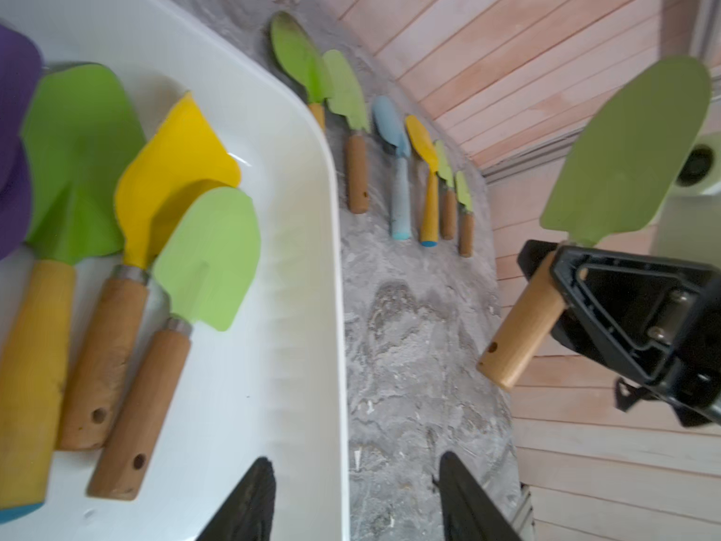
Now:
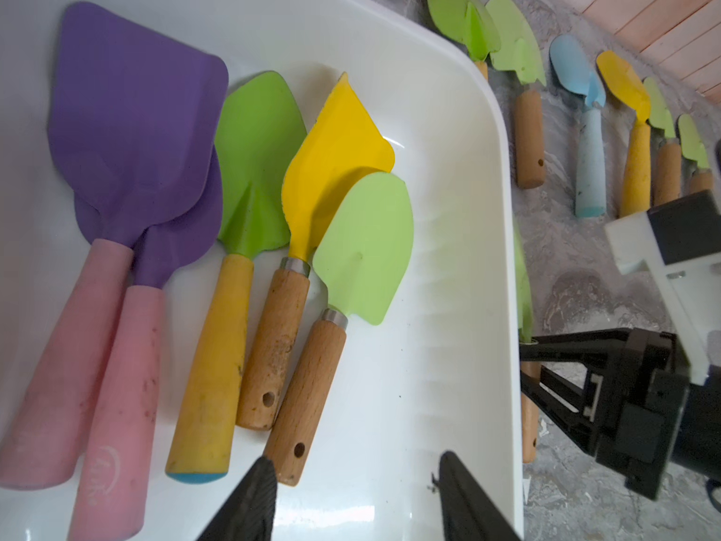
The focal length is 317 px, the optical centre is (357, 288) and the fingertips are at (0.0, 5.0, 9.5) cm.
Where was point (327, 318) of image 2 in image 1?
[170, 327]
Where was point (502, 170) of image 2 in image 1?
[331, 195]
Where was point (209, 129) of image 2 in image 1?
[15, 117]
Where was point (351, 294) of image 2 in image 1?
[197, 302]
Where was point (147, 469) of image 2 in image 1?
out of view
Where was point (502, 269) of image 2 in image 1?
[332, 278]
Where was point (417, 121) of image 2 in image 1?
[260, 145]
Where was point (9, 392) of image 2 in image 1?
out of view
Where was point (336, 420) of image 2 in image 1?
[181, 427]
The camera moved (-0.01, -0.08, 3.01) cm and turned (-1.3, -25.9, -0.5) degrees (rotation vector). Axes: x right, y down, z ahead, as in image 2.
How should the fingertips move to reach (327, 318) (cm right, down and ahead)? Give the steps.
In image 1: (170, 327)
Lens distortion: small
With the camera's turn undone = (170, 327) rotated by (1.3, 25.9, 0.5) degrees = (331, 314)
Shift in x = 331 - 327 = 4 px, too small to triangulate
Estimated depth: about 18.2 cm
Right of the camera = (x - centre x) * depth / focal length = (327 - 357) * 18.2 / 317 = -1.7 cm
Down from the camera = (y - centre y) * depth / focal length = (318 - 288) * 18.2 / 317 = 1.7 cm
Offset = (right, down, depth) - fingertips = (-1.7, 1.7, 18.2) - (0.0, 5.0, 9.5) = (-1.7, -3.3, 8.7) cm
Is that point where the fingertips would close? no
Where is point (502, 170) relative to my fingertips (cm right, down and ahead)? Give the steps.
In image 1: (331, 195)
Lens distortion: small
With the camera's turn undone = (331, 195) rotated by (1.3, 25.9, 0.5) degrees = (481, 181)
Shift in x = 481 - 502 = -21 px
Pixels from centre = 481 - 357 = 124 px
Depth = (focal length * move right - pixels from centre * move ahead) / shift = (317 * (-0.01) - 124 * 3.01) / (-21) = (-3.17 - 373.24) / (-21) = -376.41 / (-21) = 17.9 cm
Right of the camera: about 8.2 cm
Down from the camera: about -6.3 cm
Offset = (right, down, depth) - fingertips = (8.2, -6.3, 17.9) - (0.0, 5.0, 9.5) = (8.2, -11.3, 8.4) cm
Is that point where the fingertips would close? no
